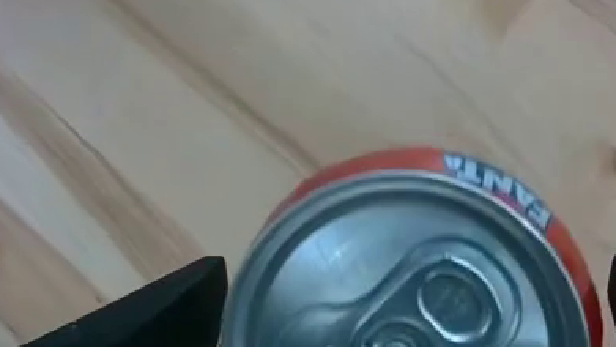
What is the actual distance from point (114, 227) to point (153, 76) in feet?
0.215

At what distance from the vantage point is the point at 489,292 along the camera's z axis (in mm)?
67

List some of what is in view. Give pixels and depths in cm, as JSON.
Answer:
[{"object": "orange Fanta can", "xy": [413, 333], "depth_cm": 6.9}]

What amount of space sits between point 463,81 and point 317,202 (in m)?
0.136

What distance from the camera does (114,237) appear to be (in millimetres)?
227

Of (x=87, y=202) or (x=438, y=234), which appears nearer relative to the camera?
(x=438, y=234)

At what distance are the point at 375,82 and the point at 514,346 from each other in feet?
0.485

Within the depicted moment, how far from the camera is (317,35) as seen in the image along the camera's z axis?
210 mm

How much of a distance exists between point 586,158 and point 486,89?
1.78 inches

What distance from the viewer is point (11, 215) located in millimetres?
242

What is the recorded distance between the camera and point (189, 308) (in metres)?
0.090

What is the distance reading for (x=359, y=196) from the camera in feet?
0.240

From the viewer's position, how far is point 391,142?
19.7cm

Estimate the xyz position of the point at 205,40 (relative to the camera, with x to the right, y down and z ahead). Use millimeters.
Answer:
(-41, -55, 223)

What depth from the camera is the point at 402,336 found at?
0.228ft

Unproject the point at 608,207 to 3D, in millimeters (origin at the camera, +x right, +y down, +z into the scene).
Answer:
(109, 12, 173)

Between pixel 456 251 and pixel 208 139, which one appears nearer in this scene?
pixel 456 251

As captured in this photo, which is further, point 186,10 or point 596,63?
point 186,10
